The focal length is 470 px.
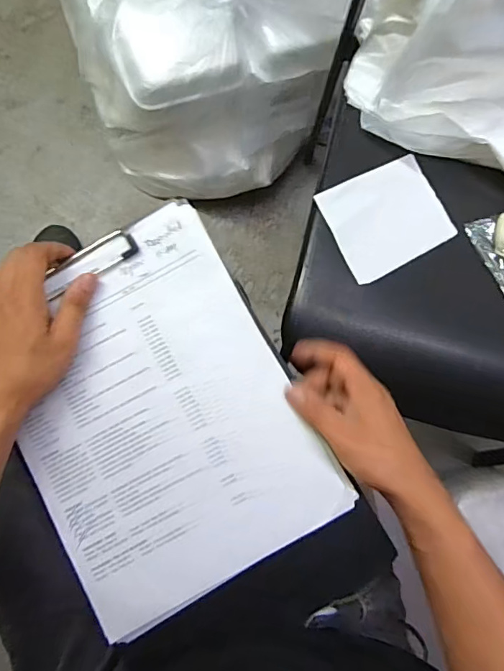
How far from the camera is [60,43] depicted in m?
1.031

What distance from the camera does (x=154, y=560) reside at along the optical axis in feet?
1.232

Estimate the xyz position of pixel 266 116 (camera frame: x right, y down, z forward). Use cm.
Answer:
(2.4, -37.0, 79.6)

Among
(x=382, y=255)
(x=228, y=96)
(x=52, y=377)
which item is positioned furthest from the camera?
(x=228, y=96)

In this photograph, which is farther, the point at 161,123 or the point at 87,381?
the point at 161,123

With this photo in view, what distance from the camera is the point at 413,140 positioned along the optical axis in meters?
0.560

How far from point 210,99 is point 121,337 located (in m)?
0.500

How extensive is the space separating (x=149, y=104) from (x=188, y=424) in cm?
53.6

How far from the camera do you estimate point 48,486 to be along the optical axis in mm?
384

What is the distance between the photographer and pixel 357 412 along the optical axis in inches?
14.31

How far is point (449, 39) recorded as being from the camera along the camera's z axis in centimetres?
44.3

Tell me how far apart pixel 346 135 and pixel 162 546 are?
47.6 cm

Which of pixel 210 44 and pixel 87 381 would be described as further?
pixel 210 44

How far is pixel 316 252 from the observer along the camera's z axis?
20.81 inches

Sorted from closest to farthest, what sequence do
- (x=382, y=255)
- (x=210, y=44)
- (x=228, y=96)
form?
1. (x=382, y=255)
2. (x=210, y=44)
3. (x=228, y=96)

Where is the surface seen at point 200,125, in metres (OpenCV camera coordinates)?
(-0.083, -0.341, 0.769)

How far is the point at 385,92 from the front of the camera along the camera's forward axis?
508 millimetres

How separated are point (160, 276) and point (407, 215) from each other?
0.323 metres

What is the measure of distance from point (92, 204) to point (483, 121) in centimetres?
75.3

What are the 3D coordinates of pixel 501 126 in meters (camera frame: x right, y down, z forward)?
(0.297, -0.249, 0.563)

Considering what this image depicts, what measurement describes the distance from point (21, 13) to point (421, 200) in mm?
1046

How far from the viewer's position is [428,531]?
0.339m

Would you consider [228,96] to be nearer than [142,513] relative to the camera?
No
